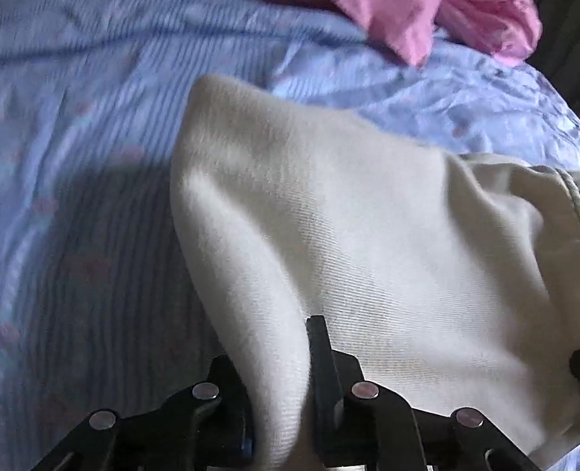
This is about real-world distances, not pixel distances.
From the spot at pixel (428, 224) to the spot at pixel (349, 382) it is one hundred thirteen millimetres.
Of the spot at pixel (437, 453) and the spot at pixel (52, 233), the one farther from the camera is the spot at pixel (52, 233).
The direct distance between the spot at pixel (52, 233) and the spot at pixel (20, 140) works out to one hundred two millimetres.
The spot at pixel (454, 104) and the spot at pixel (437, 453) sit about four hundred three millimetres from each other.
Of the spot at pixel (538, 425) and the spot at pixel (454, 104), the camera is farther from the spot at pixel (454, 104).
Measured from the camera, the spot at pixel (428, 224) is one hundred seventy-two millimetres away.
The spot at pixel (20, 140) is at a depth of one hundred ninety-five millimetres.
